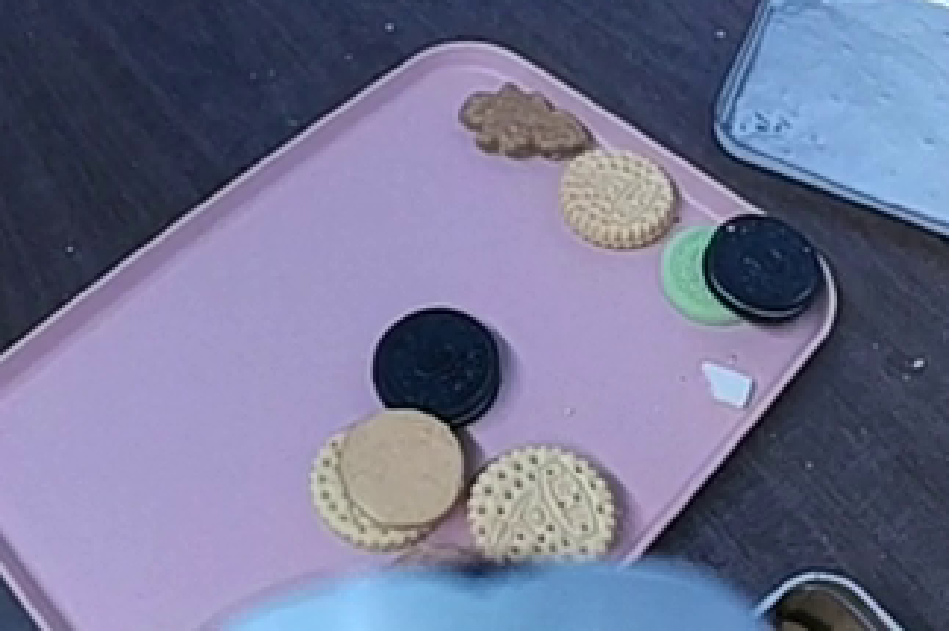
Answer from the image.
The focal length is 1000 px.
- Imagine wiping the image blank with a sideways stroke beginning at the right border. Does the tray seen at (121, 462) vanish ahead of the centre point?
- no
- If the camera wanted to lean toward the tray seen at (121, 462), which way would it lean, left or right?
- left
